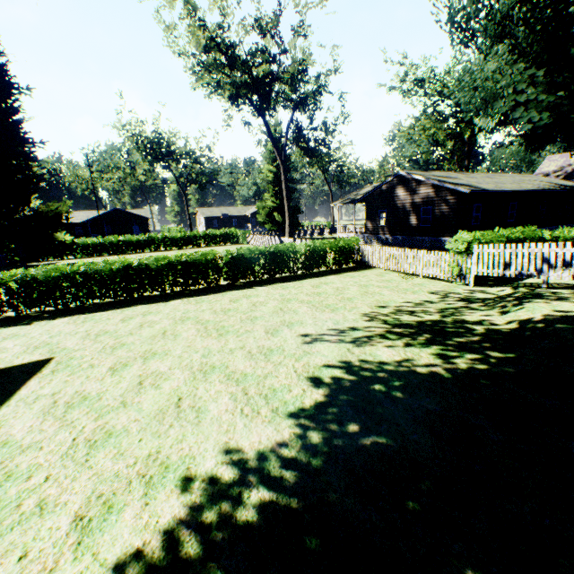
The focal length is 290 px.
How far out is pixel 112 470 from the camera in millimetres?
3982

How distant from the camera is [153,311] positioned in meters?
11.1

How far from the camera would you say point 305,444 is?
14.0 feet

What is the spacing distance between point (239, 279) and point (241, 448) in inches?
442

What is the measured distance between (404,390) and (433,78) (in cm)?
4961

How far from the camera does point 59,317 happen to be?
10969mm

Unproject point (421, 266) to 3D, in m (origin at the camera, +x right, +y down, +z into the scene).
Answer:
(6.65, -0.99, 14.15)

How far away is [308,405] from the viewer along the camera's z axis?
512 centimetres

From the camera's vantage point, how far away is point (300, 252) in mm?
16562

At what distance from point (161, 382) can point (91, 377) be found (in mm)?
1807

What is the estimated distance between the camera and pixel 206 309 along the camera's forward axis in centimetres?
1101

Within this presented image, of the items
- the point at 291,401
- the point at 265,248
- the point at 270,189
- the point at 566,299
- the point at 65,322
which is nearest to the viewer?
the point at 291,401

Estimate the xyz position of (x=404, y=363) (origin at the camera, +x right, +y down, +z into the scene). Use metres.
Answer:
(2.60, 1.70, 6.37)

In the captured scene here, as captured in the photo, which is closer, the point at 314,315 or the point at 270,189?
the point at 314,315

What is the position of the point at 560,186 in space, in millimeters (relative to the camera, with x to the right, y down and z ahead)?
(26045, -9591, 27281)

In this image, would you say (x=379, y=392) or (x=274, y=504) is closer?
(x=274, y=504)

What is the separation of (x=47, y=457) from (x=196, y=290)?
34.0 feet

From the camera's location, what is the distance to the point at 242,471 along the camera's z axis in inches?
152

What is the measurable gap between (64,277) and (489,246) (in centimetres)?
1694

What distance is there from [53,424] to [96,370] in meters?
1.89

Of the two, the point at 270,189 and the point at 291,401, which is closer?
the point at 291,401

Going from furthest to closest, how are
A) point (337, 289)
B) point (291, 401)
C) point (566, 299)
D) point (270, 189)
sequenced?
point (270, 189) → point (337, 289) → point (566, 299) → point (291, 401)

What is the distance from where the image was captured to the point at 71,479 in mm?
3875
